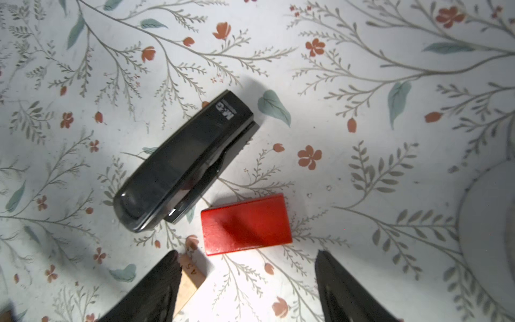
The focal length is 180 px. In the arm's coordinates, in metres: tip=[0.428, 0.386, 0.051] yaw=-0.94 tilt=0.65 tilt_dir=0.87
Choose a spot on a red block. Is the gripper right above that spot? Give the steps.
Red block: at (251, 224)
Going straight down, the gripper lands at: (256, 247)
Error right in the image ≈ -0.005 m
Error up in the image ≈ 0.014 m
Image right, in the arm's axes = (cos(yaw), sin(yaw)) = (cos(-0.94), sin(-0.94)) = (0.590, -0.808)
Image up, in the arm's axes = (-sin(yaw), cos(yaw)) = (0.808, 0.590)
Move = error right · image right + error up · image up = -0.005 · (0.590, -0.808) + 0.014 · (0.808, 0.590) = (0.008, 0.012) m
New position = tip + move = (0.428, 0.386) + (0.008, 0.012) = (0.436, 0.398) m
Length of the move = √(0.008² + 0.012²) = 0.014 m
Lined up (within 0.02 m)? 0.014 < 0.02, so yes
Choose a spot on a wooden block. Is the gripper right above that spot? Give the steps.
Wooden block: at (192, 278)
Going straight down, the gripper lands at: (256, 247)
Error right in the image ≈ -0.047 m
Error up in the image ≈ -0.024 m
Image right, in the arm's axes = (cos(yaw), sin(yaw)) = (cos(-0.94), sin(-0.94)) = (0.590, -0.808)
Image up, in the arm's axes = (-sin(yaw), cos(yaw)) = (0.808, 0.590)
Move = error right · image right + error up · image up = -0.047 · (0.590, -0.808) + (-0.024) · (0.808, 0.590) = (-0.047, 0.024) m
New position = tip + move = (0.428, 0.386) + (-0.047, 0.024) = (0.381, 0.410) m
Length of the move = √((-0.047)² + 0.024²) = 0.053 m
Lined up (within 0.02 m)? 0.053 ≥ 0.02, so no
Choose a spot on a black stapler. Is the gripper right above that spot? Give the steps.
Black stapler: at (172, 178)
Going straight down, the gripper lands at: (256, 247)
Error right in the image ≈ -0.045 m
Error up in the image ≈ 0.040 m
Image right, in the arm's axes = (cos(yaw), sin(yaw)) = (cos(-0.94), sin(-0.94)) = (0.590, -0.808)
Image up, in the arm's axes = (-sin(yaw), cos(yaw)) = (0.808, 0.590)
Move = error right · image right + error up · image up = -0.045 · (0.590, -0.808) + 0.040 · (0.808, 0.590) = (0.006, 0.060) m
New position = tip + move = (0.428, 0.386) + (0.006, 0.060) = (0.434, 0.446) m
Length of the move = √(0.006² + 0.060²) = 0.060 m
Lined up (within 0.02 m)? 0.060 ≥ 0.02, so no
